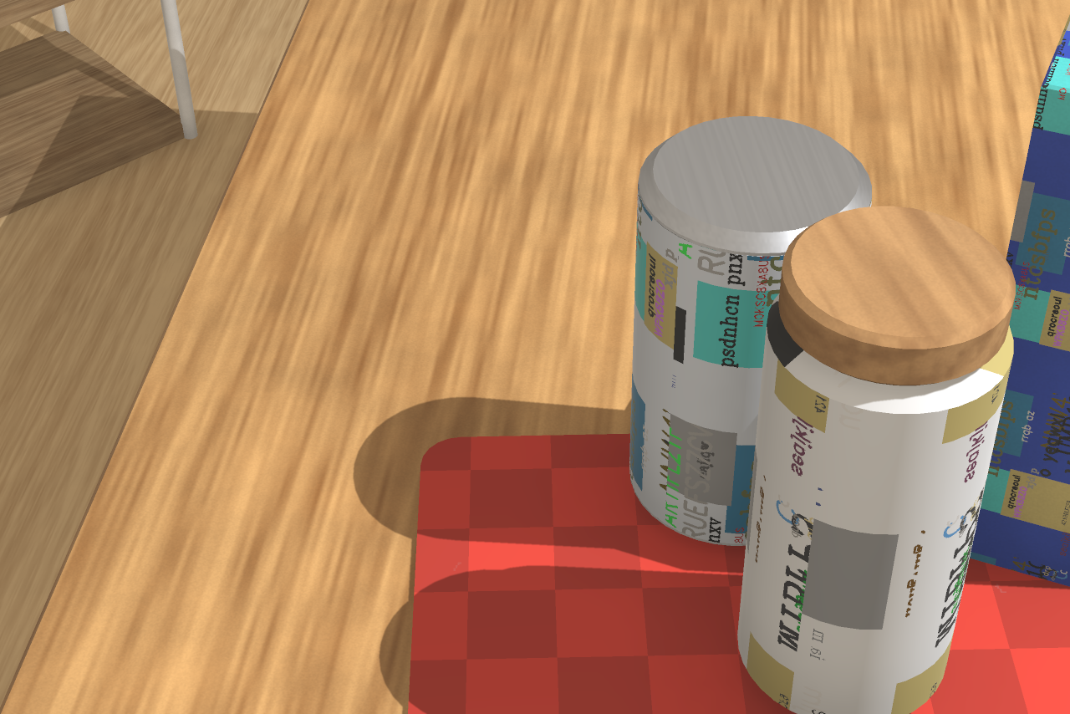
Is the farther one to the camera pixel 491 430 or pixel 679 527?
pixel 491 430

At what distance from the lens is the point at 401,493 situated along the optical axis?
22.59 inches

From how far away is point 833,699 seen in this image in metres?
0.483

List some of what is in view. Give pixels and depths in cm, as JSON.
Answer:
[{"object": "jar", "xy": [871, 457], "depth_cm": 42.3}]

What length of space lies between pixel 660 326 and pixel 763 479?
6.7 cm

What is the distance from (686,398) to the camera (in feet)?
1.682

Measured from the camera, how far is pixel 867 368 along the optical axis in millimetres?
409

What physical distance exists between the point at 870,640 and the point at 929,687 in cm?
3.9

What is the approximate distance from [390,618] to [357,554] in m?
0.029

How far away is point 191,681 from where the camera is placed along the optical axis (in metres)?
0.515

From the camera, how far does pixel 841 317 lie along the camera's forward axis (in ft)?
1.341

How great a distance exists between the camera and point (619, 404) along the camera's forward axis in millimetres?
606

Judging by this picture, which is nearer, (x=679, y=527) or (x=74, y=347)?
(x=679, y=527)

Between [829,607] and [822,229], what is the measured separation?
101 mm

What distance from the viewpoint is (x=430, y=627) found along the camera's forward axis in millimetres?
527

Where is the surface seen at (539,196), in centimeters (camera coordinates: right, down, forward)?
(0.2, -6.5, 70.2)

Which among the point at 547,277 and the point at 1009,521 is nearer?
the point at 1009,521

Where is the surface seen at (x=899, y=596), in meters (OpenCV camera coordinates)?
(0.095, 0.062, 0.455)
